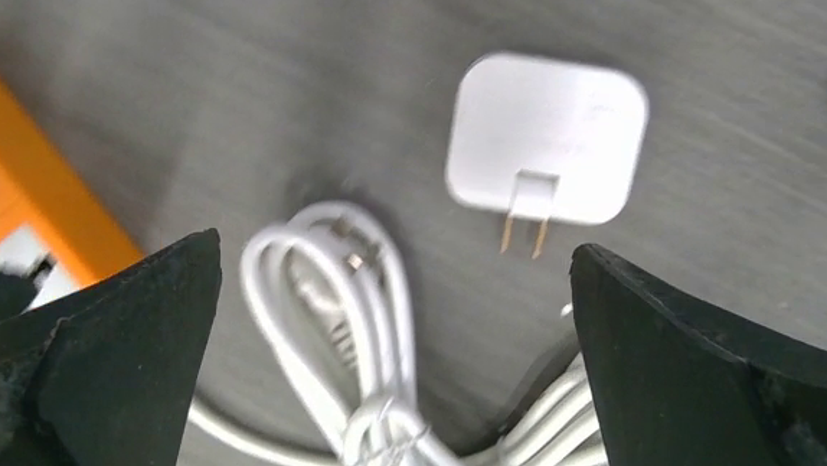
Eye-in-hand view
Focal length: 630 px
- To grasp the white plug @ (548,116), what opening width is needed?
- 6.5 cm
